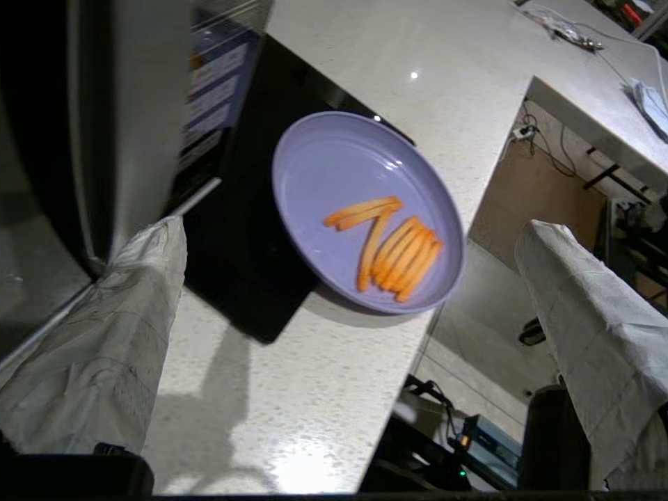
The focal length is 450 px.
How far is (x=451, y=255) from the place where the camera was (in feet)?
1.413

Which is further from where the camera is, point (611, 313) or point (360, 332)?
point (360, 332)

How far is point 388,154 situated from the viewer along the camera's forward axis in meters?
0.460

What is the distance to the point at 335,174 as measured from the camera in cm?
42.1

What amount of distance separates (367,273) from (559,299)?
273mm

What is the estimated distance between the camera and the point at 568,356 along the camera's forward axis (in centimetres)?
9.8

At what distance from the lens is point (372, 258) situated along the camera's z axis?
15.20 inches

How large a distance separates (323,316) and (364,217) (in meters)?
0.102

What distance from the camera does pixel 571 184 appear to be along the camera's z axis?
214.1cm

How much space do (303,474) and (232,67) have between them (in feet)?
0.824

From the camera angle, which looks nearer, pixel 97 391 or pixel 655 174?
pixel 97 391

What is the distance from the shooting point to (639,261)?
646 mm

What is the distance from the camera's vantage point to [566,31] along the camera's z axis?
2.963 ft

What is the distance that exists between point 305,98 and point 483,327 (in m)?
1.227

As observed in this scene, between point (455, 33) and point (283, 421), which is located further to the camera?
point (455, 33)

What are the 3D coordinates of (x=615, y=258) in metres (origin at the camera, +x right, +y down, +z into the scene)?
(0.386, 0.011, 0.631)

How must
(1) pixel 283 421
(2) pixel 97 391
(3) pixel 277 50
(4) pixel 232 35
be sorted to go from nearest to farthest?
(2) pixel 97 391, (4) pixel 232 35, (1) pixel 283 421, (3) pixel 277 50

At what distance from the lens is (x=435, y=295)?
1.294 ft

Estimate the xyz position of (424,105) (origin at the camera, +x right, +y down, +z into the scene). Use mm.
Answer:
(118, -187, 591)

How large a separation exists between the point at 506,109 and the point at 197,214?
0.506 meters

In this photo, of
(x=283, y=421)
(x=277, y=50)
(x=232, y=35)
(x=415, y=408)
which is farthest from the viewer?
(x=415, y=408)

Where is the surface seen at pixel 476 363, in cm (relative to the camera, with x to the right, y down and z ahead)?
(44.9, 35.4, 142.6)

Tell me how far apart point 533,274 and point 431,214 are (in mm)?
345
